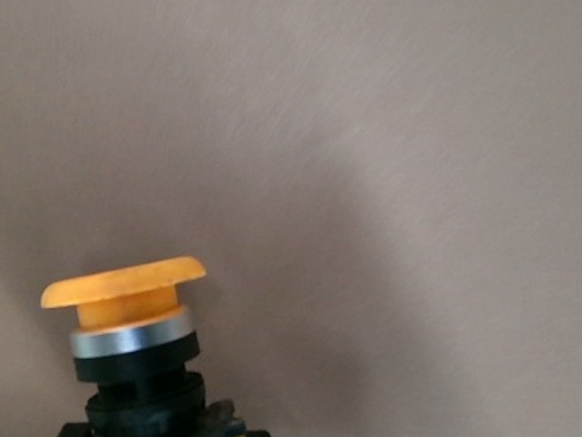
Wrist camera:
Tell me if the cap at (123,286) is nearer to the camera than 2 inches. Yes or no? No.
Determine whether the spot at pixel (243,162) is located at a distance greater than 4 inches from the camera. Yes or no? Yes.
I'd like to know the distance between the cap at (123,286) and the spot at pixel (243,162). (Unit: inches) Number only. 2.4
